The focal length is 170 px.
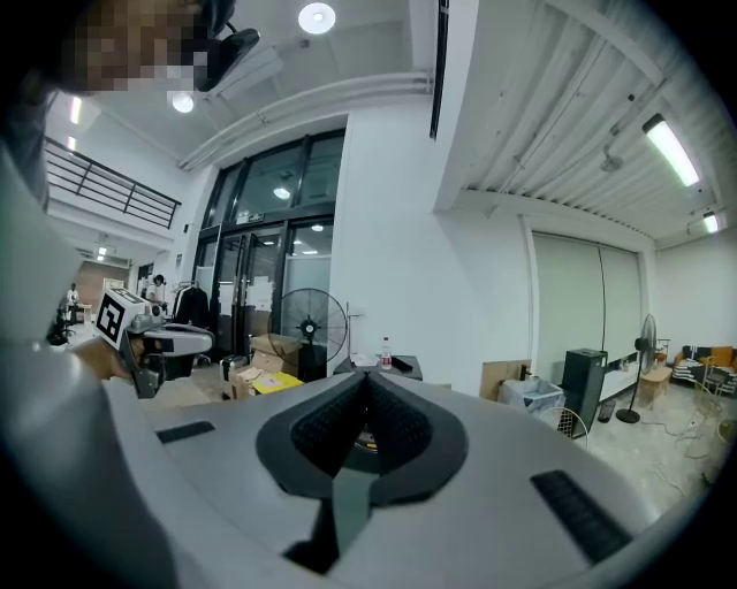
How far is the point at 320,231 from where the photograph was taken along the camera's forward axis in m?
2.474

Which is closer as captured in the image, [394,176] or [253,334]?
[394,176]

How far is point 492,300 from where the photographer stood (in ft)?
5.342

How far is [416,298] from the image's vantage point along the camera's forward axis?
5.830 ft

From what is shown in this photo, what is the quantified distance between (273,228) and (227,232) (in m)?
1.231

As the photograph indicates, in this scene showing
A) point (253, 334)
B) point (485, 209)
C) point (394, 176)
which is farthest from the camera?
point (253, 334)

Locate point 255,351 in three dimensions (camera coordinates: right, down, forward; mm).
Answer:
(-1429, 769, 1920)

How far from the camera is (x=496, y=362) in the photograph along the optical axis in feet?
5.080

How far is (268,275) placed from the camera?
252.1 centimetres

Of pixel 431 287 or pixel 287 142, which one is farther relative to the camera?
pixel 287 142

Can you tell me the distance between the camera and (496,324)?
5.244 feet

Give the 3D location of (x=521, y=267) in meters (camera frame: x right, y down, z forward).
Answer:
(1.722, -0.263, 1.588)

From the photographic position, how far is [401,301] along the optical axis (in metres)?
1.802

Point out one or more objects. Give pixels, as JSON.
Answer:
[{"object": "ceiling lamp", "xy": [317, 18]}]

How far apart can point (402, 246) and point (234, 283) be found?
9.191ft

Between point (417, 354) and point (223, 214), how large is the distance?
14.100ft

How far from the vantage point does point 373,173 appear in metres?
1.984

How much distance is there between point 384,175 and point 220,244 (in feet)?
10.804
